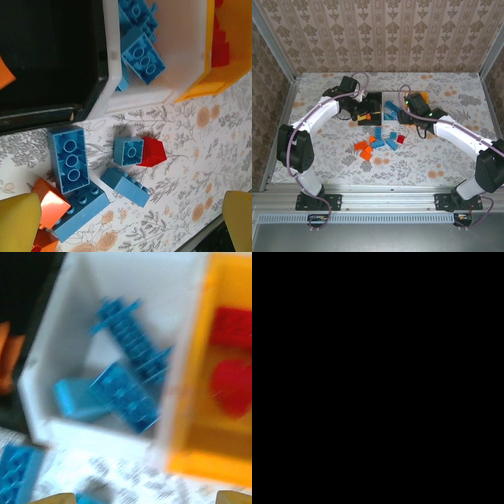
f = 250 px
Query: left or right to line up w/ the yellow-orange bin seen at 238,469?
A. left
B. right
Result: B. right
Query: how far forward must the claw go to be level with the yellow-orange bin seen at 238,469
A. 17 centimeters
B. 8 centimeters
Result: B. 8 centimeters
